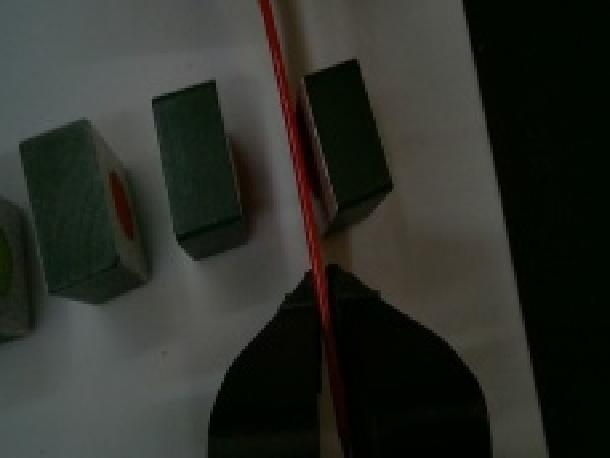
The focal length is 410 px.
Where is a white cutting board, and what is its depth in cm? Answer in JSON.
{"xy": [137, 3], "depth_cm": 16.7}
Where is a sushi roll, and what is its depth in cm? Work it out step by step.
Location: (206, 171)
Edges: (166, 177), (234, 164)
Size in pixels = sqrt((234 - 166)^2 + (177 - 164)^2) = 69 px
Real size: about 2.0 cm
Depth = focal length * real size / size in pixels = 410 * 2.0 / 69 = 11.9 cm
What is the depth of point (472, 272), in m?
0.160
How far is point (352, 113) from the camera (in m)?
0.122
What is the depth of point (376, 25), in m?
0.174
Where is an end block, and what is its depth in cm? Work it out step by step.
Location: (352, 137)
Edges: (313, 151), (378, 134)
Size in pixels = sqrt((378 - 313)^2 + (151 - 134)^2) = 67 px
Real size: about 1.9 cm
Depth = focal length * real size / size in pixels = 410 * 1.9 / 67 = 11.6 cm
